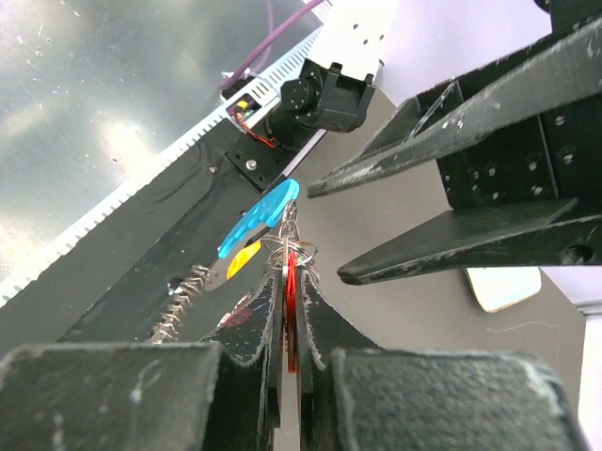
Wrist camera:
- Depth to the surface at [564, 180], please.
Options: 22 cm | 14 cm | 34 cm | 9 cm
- 14 cm
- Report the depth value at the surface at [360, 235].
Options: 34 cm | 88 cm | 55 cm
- 55 cm
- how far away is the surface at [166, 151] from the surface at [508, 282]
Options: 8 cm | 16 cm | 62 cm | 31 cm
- 62 cm
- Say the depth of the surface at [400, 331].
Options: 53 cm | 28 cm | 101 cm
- 53 cm
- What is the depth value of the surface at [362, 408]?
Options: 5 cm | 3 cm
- 3 cm
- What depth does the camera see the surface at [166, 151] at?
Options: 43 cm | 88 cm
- 43 cm
